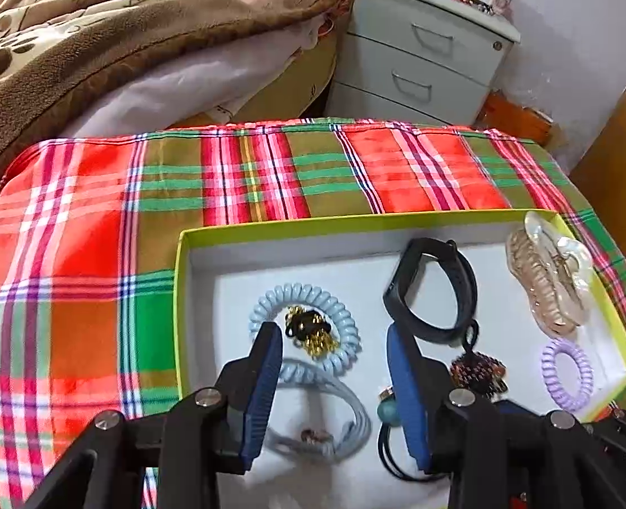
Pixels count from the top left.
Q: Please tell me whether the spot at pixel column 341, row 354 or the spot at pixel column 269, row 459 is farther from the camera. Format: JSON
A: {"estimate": "spot at pixel column 341, row 354"}
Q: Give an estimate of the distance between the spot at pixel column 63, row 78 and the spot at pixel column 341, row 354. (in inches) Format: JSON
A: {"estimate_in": 15.4}
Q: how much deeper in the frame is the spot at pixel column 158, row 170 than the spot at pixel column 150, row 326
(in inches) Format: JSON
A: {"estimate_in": 2.2}
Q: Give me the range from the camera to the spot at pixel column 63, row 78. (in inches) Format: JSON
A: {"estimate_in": 10.7}
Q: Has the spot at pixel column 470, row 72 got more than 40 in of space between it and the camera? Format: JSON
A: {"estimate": false}
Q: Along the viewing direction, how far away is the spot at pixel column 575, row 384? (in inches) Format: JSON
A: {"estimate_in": 7.0}
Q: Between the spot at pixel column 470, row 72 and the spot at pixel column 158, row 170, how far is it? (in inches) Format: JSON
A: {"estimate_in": 30.2}
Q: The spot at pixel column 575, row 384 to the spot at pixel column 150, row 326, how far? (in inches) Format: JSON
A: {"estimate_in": 10.6}
